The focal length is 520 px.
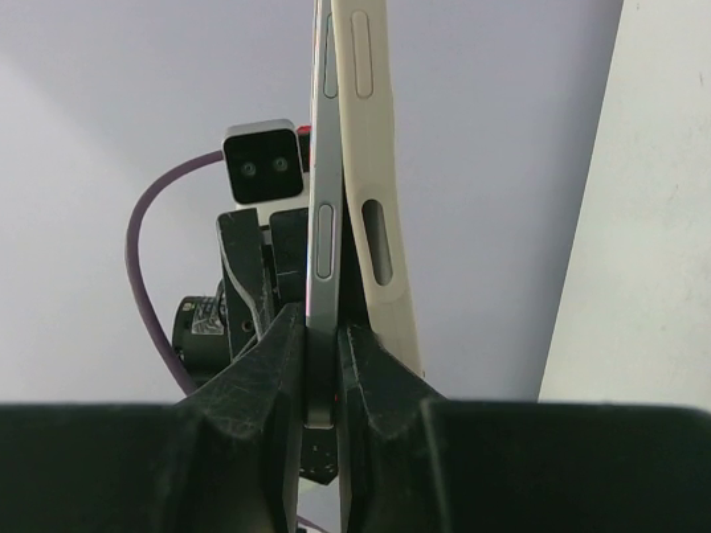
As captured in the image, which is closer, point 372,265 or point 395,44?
point 372,265

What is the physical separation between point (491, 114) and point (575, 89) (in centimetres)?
13.2

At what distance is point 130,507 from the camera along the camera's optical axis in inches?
1.15

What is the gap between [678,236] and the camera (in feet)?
1.80

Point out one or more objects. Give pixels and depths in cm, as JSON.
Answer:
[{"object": "upright phone", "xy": [325, 263], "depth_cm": 12.1}]

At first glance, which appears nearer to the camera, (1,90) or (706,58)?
(706,58)

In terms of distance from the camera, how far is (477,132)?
78.0 centimetres

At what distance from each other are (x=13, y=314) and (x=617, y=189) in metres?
0.87

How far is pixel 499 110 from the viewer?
30.64 inches

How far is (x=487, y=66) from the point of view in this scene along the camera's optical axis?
0.77m

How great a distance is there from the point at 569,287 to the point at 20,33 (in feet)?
2.83

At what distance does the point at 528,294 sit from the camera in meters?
0.82

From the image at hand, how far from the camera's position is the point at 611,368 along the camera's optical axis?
0.63 m

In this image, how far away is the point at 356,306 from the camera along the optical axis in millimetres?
126

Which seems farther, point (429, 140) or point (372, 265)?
point (429, 140)

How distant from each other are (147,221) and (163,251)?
0.05m

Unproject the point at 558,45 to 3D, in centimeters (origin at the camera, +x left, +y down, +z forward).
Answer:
(-30.1, -32.8, 77.1)

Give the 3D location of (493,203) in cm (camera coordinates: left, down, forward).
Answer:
(-20.8, -9.7, 79.8)
